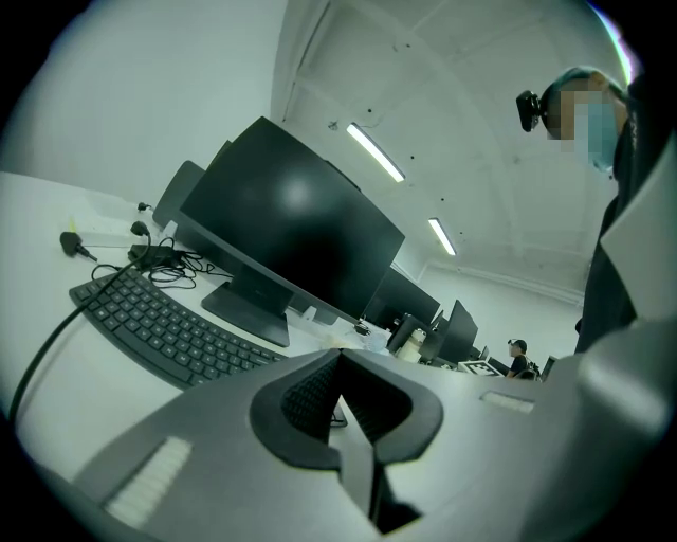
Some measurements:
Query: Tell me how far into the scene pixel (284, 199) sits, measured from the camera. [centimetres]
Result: 33.2 centimetres.
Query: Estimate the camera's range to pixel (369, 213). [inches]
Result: 16.5 inches.
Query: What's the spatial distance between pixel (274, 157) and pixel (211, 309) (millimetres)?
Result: 358 millimetres.
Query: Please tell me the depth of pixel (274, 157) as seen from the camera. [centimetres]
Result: 31.0 centimetres.
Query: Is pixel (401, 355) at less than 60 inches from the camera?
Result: Yes.
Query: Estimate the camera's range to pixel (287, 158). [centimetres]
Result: 32.1 centimetres.
